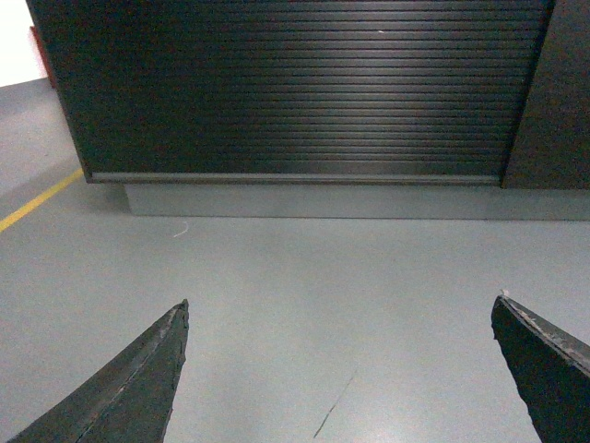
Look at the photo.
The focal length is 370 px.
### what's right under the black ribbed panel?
a plain grey strip or base is under the black panel, just above the floor.

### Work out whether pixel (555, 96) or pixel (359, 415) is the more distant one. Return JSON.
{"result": "pixel (555, 96)"}

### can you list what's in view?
grey floor, black ribbed panel, two dark gripper fingers, yellow line

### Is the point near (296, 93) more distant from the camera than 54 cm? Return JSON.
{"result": true}

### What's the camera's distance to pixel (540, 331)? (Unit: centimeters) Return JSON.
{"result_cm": 8.2}

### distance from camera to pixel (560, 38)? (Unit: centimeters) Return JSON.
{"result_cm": 93.7}

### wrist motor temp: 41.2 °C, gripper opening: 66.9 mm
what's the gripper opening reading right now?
66.9 mm

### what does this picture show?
a smooth grey floor in front of a big black panel with horizontal ribs, with two dark gripper fingers poking in at the bottom corners.

